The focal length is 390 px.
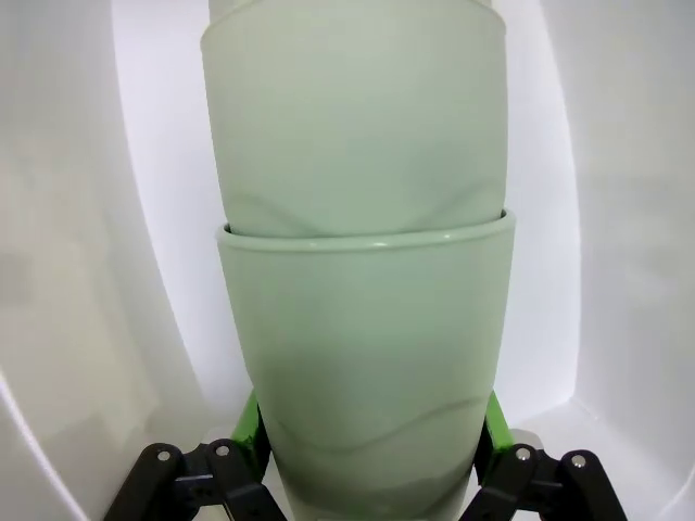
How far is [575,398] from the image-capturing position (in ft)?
1.08
